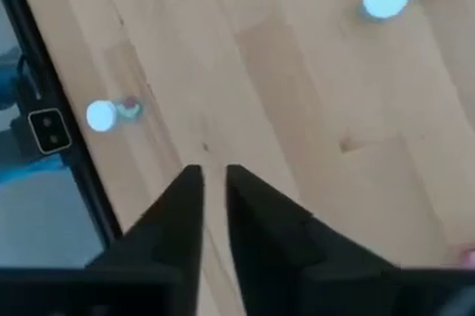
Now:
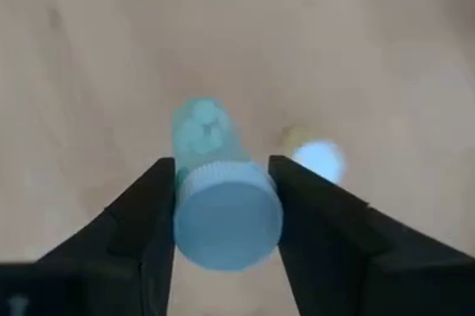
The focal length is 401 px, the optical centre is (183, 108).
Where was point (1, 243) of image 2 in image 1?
[173, 72]
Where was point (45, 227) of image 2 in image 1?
[210, 56]
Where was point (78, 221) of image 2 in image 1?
[239, 49]
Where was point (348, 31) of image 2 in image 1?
out of view
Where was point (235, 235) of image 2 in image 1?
out of view
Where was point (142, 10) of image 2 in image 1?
out of view
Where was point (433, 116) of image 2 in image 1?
out of view
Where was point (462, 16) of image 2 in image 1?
out of view
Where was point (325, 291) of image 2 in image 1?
on the gripper
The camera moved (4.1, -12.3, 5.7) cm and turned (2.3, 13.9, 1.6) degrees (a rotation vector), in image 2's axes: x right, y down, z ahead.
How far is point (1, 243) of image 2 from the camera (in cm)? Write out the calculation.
Match in image 1: (173, 72)
Lens distortion: small
With the camera's turn undone = (173, 72) rotated by (-2.3, -13.9, -1.6) degrees = (72, 89)
Disparity in y = 89 - 243 = -154 px
Pixels from centre = 89 - 108 = -19 px
Depth = (focal length * move down - pixels from centre * move ahead) / disparity = (401 * (-12.3) - (-19) * 5.7) / (-154) = (-4932.3 - (-108.3)) / (-154) = -4824 / (-154) = 31.3 cm
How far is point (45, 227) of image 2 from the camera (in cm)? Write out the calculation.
Match in image 1: (210, 56)
Lens distortion: small
With the camera's turn undone = (210, 56) rotated by (-2.3, -13.9, -1.6) degrees = (111, 72)
Disparity in y = 72 - 227 = -155 px
Pixels from centre = 72 - 108 = -36 px
Depth = (focal length * move down - pixels from centre * move ahead) / disparity = (401 * (-12.3) - (-36) * 5.7) / (-155) = (-4932.3 - (-205.2)) / (-155) = -4727.1 / (-155) = 30.5 cm
